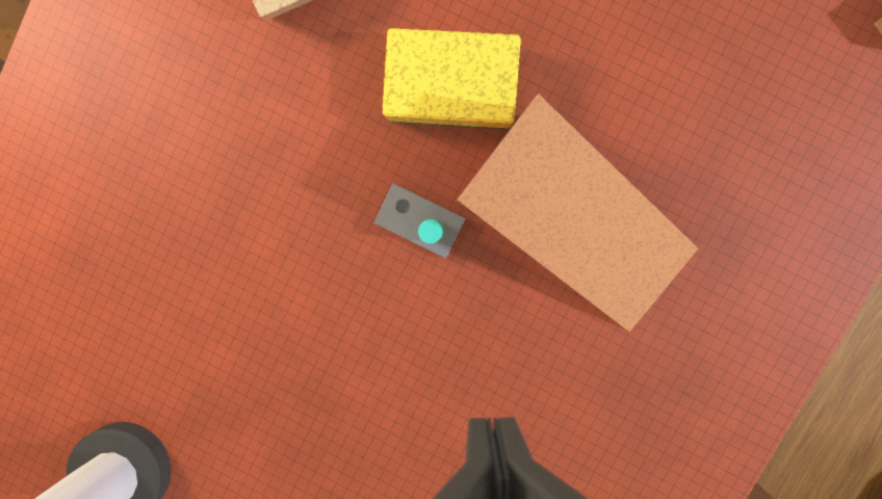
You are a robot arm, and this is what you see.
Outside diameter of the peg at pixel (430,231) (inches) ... 0.8 in
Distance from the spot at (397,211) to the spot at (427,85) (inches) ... 4.2 in
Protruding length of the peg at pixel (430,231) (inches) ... 1.1 in
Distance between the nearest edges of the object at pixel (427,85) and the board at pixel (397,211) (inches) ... 2.1 in
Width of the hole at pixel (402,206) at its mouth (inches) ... 0.5 in
